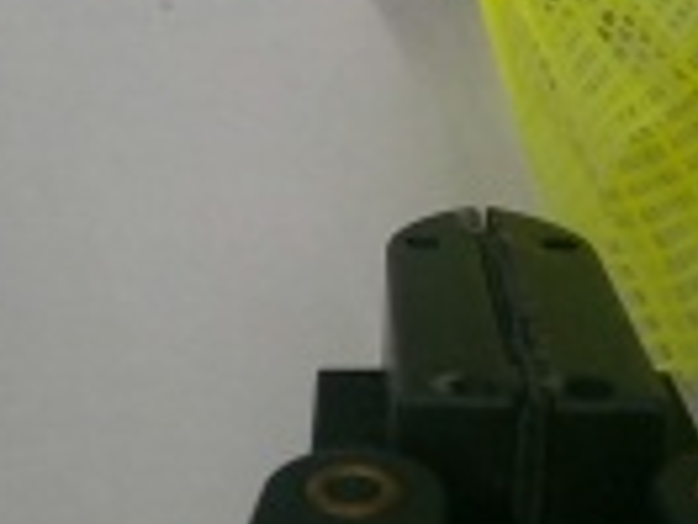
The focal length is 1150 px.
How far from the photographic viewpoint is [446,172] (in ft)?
0.478

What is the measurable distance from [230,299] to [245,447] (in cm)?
1.9

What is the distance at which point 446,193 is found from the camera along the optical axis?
0.475 feet

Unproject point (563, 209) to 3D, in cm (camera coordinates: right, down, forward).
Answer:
(2.3, -0.6, 12.5)

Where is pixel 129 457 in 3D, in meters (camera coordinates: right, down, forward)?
(-0.026, 0.023, 0.138)

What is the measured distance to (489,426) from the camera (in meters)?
0.075

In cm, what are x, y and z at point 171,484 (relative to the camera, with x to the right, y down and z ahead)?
(-2.1, 2.6, 13.7)

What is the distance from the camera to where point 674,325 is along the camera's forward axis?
0.120 meters

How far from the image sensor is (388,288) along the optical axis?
9.3 cm

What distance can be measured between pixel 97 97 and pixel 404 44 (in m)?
0.042

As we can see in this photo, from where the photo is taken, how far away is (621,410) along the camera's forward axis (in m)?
0.074

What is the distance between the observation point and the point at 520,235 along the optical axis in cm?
10.2

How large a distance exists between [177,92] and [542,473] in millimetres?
95

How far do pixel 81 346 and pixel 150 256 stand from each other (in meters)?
0.014

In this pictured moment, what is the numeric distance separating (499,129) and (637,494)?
80 mm

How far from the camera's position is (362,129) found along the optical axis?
0.149 metres

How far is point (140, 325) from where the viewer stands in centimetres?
14.4
